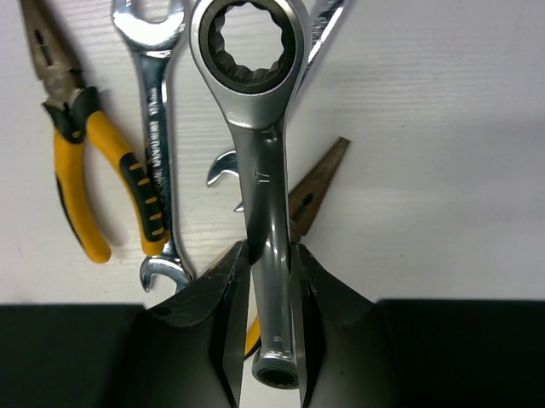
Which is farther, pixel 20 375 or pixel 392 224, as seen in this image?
pixel 392 224

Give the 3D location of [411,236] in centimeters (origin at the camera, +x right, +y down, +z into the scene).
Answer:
(8.0, 1.9, 18.7)

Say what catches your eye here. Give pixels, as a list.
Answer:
- silver ring wrench (259, 161)

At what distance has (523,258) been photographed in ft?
0.603

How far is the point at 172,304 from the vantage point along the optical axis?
0.078 m

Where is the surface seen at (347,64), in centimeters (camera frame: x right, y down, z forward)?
(3.8, -6.8, 16.3)

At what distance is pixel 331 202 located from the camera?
0.186m

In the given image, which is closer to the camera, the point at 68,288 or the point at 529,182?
the point at 529,182

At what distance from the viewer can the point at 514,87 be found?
0.158m

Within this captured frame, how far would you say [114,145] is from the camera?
176 mm

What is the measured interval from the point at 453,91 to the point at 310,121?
7.0cm

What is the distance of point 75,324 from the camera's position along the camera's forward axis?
33mm

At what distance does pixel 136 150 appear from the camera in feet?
0.620

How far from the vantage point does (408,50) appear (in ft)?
0.519

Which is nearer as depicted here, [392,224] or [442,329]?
[442,329]

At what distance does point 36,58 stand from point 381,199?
19.5cm

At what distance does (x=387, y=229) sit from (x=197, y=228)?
0.109 metres

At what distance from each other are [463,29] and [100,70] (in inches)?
7.16
